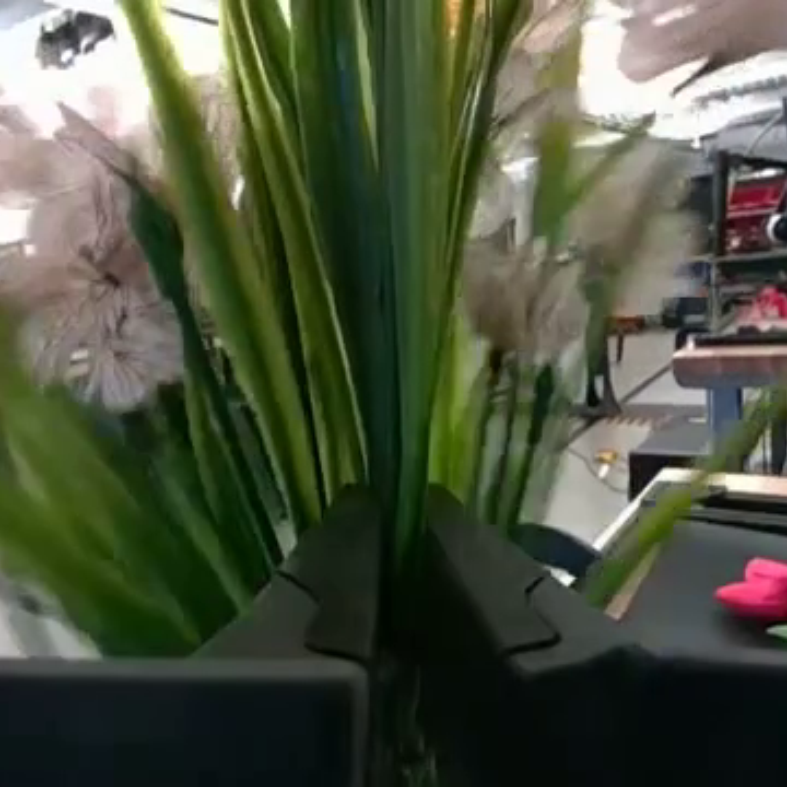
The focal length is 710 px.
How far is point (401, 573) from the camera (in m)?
0.091
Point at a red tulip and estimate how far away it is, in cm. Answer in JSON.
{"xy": [768, 593], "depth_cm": 44.7}
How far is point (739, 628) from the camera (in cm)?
44.4
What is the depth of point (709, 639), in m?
0.437
